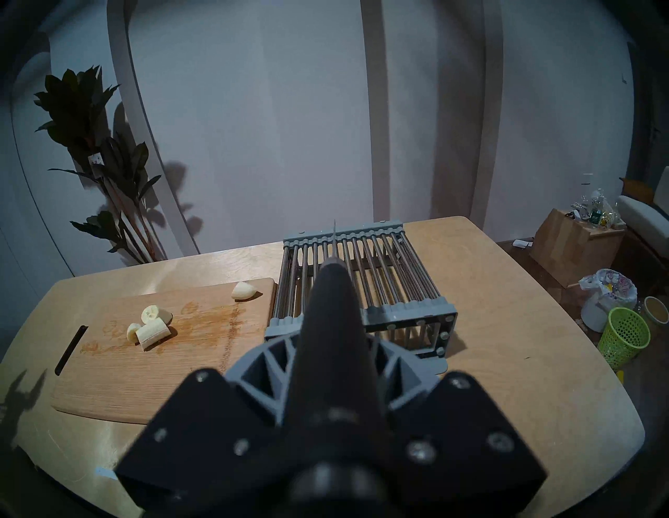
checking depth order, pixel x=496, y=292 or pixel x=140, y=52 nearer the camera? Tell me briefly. Pixel x=496, y=292 is nearer the lens.
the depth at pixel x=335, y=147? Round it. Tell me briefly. Estimated at 5 feet.
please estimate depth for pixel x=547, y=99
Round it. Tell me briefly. Somewhere near 4 feet.
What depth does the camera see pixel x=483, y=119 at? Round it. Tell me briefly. I'd say 5 feet.
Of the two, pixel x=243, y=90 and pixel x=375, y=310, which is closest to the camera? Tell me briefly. That would be pixel x=375, y=310.
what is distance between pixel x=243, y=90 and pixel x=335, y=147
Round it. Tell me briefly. roughly 2 feet
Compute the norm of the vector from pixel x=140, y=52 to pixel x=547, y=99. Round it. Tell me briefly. Straight line: 8 feet.
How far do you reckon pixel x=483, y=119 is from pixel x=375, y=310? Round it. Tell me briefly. I'd say 6 feet.
